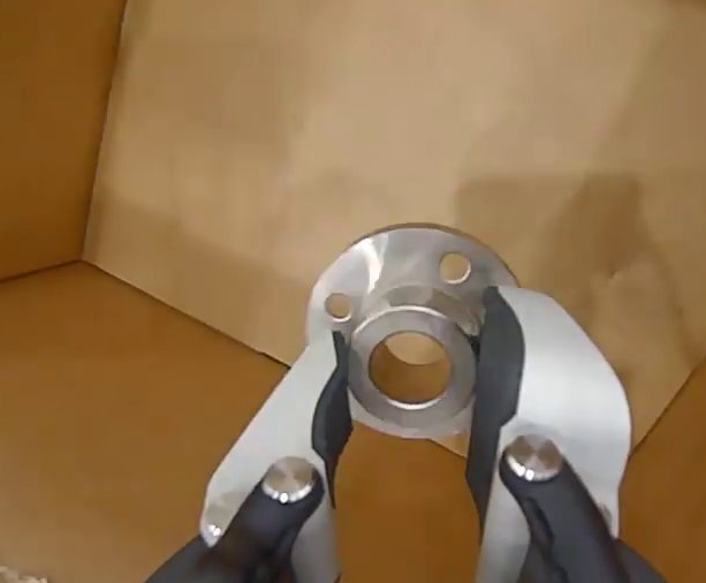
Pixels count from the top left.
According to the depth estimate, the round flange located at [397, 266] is 129 millimetres from the camera.
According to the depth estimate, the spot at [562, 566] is 64 millimetres from the camera.
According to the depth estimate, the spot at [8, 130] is 234 millimetres from the camera.
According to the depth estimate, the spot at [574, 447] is 84 millimetres from the camera.
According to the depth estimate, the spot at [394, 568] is 185 millimetres from the camera.
